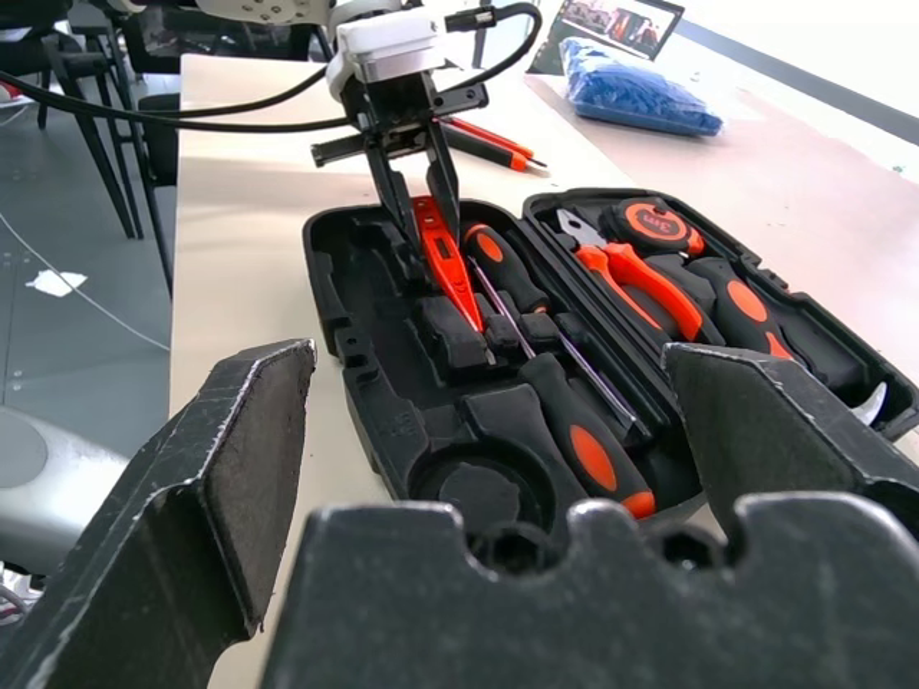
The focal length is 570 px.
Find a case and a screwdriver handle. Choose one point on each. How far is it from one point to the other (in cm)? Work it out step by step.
Case: pixel (448, 419), depth ≈ 25.3 cm
Screwdriver handle: pixel (595, 455), depth ≈ 23.9 cm
Offset in the image plane ≈ 6.3 cm
Depth offset = 25.3 - 23.9 = 1.4 cm
Straight-line distance = √(offset in the image plane² + depth offset²) = √(6.3² + 1.4²) = 6.5 cm
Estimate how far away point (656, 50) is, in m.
0.93
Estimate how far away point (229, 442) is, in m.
0.06
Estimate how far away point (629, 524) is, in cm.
5.2
